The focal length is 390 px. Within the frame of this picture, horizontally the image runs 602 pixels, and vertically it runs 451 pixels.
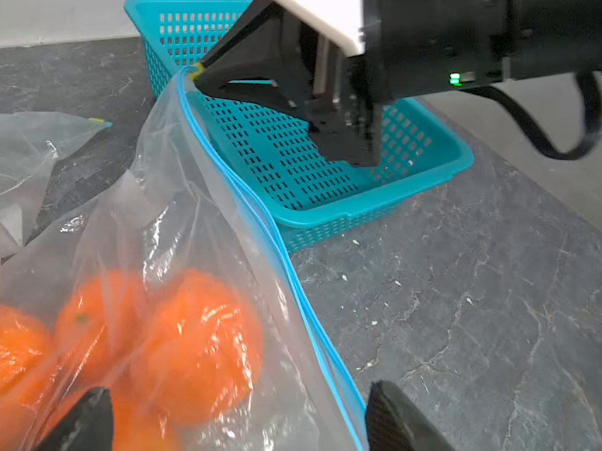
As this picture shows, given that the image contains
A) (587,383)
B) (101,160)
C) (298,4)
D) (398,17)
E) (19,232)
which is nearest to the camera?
(298,4)

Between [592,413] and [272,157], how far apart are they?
375 millimetres

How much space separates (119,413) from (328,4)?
20.1 centimetres

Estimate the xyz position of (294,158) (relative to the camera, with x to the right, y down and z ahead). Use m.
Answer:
(-0.010, -0.079, 0.483)

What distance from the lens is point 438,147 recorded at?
436 mm

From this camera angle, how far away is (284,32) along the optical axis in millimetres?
171

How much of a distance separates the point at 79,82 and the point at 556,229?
64.3cm

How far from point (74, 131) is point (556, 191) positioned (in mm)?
718

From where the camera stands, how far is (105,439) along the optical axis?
0.299 feet

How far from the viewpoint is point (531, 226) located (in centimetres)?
55.9

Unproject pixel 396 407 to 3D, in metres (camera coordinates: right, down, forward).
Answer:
(0.019, 0.036, 0.091)

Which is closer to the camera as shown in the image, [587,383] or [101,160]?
[101,160]

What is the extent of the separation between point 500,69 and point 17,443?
29.0cm

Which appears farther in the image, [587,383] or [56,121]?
[587,383]

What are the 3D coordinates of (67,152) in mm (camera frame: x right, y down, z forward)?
(-244, -71, 372)

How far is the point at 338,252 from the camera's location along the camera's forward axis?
417mm

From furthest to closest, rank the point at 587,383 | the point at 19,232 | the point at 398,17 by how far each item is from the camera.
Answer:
the point at 587,383
the point at 19,232
the point at 398,17

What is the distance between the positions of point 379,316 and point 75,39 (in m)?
0.515

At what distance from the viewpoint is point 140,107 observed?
451 millimetres

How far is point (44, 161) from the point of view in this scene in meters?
0.356

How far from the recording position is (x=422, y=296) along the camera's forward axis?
420 mm

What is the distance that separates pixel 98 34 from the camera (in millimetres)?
522

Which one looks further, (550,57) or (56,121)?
(56,121)
